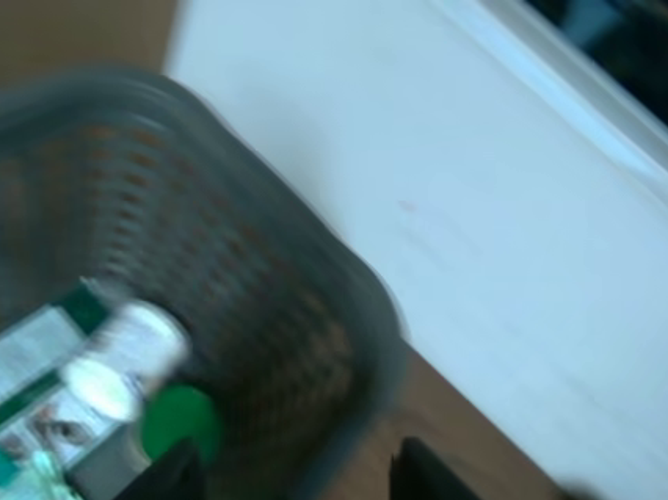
Exercise: find the lateral displacement from the fingertips to the basket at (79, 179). Report lengths in cm. Answer: 16.9 cm left.
Would moving the gripper 20 cm in its pointing direction leave it still before the basket? (yes/no) Answer: Yes.
